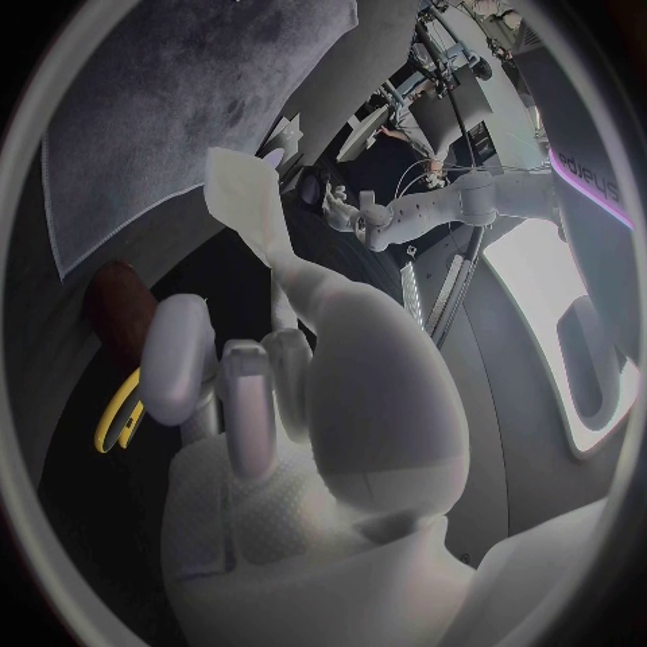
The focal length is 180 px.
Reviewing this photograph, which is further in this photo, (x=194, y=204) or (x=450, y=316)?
(x=450, y=316)

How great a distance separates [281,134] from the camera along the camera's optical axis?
0.277 meters

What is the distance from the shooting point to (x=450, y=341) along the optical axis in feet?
4.805

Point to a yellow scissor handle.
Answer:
(120, 418)

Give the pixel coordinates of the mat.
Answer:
(175, 109)

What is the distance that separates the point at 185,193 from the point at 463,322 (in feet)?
6.612

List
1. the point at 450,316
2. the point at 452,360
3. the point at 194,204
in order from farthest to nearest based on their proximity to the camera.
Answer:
the point at 452,360, the point at 450,316, the point at 194,204

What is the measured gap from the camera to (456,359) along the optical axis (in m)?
1.349

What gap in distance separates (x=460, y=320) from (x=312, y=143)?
5.859 feet

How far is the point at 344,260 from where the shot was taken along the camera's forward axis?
1598 millimetres

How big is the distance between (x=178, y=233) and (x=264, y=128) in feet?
0.661

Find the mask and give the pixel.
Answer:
(250, 201)

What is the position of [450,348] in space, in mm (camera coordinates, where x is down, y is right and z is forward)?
(196, 1246, 1438)

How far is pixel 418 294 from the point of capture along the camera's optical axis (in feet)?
7.004

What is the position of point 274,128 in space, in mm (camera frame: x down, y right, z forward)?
(-279, -80, 249)

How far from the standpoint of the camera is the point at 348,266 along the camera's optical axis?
5.300ft

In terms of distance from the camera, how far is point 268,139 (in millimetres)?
261

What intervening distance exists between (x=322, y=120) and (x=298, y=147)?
0.088m

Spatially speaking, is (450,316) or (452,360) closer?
(450,316)

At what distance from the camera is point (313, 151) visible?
19.81 inches
